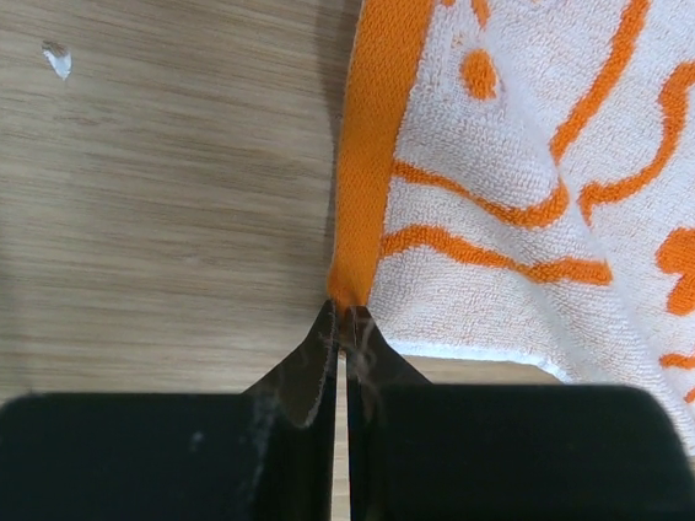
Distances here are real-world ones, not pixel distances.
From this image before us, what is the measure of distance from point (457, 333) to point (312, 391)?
0.09 metres

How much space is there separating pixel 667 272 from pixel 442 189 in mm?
96

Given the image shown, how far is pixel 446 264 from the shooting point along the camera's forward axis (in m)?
0.15

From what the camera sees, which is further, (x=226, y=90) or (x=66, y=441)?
(x=226, y=90)

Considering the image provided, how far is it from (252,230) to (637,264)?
0.13m

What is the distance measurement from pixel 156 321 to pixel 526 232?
111 mm

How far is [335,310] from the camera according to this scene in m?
0.14

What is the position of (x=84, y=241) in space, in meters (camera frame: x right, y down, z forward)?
(-0.069, -0.005, 0.127)

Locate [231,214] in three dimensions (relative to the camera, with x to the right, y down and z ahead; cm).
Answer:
(-3.1, -1.3, 13.1)

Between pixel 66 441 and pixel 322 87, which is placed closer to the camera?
pixel 66 441

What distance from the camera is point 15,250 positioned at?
0.12m

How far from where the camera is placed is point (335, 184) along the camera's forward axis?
133 millimetres

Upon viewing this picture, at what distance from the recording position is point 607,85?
132mm

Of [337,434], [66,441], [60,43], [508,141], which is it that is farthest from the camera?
[337,434]

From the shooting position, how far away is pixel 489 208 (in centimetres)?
13.8

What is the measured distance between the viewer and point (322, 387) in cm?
8.5

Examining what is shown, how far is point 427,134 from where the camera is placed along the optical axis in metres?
0.13

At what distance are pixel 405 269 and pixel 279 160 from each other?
51 millimetres

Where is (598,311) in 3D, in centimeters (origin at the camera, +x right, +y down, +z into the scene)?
(8.3, 1.7, 15.7)

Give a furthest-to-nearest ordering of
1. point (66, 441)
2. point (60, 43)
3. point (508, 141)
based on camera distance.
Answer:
point (508, 141), point (60, 43), point (66, 441)

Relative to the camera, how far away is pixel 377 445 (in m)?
0.04

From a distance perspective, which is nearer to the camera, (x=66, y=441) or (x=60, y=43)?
(x=66, y=441)

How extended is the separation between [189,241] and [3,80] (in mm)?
54
